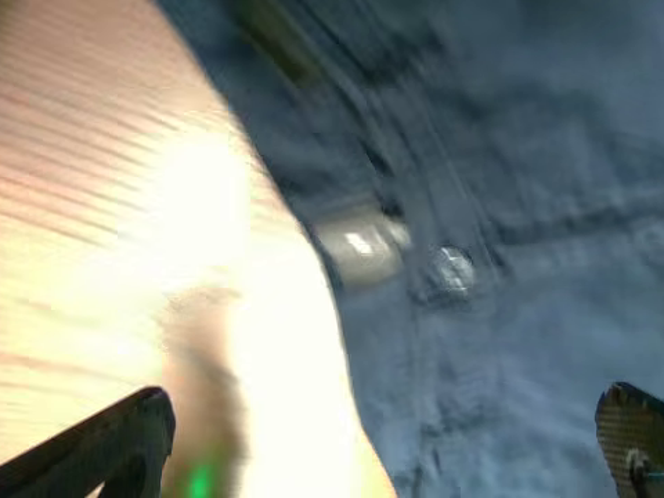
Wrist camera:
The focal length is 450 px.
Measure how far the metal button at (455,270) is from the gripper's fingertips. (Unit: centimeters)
14.3 centimetres
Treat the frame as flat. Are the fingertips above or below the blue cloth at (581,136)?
below
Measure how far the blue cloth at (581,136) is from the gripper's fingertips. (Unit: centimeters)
17.0 centimetres
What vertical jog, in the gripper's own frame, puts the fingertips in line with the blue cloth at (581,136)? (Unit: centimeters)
2.8 centimetres up
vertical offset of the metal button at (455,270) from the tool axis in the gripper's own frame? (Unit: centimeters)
3.9 centimetres down
